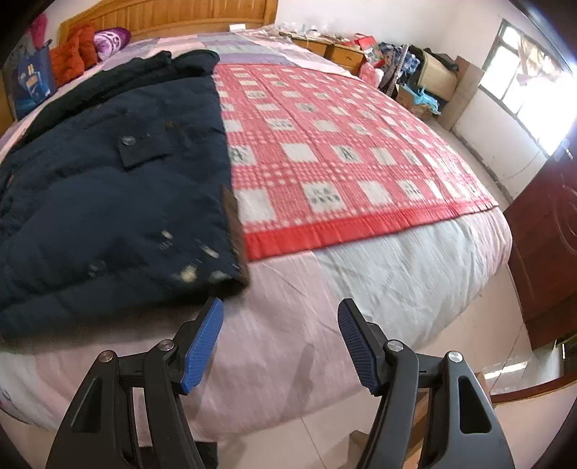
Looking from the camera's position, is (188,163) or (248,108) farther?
(248,108)

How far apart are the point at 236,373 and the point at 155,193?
0.163 meters

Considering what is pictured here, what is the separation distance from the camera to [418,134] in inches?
17.78

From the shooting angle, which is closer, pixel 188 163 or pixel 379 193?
pixel 188 163

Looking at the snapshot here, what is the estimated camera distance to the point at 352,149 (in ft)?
1.007

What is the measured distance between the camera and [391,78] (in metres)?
1.706

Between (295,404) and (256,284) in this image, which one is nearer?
(295,404)

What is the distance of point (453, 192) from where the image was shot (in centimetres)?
33.1

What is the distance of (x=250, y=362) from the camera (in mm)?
139

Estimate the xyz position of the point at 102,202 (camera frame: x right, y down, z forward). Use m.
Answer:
(-0.169, -0.039, 0.152)

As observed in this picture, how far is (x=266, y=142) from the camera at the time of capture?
0.270 m

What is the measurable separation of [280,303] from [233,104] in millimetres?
346

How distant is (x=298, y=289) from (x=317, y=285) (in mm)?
17

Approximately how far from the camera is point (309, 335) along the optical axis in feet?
0.517

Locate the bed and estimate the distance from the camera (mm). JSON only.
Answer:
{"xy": [361, 296], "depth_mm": 183}

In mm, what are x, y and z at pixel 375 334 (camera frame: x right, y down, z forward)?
(38, 37, 80)

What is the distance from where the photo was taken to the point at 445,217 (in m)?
0.276

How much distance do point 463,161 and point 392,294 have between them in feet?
2.068
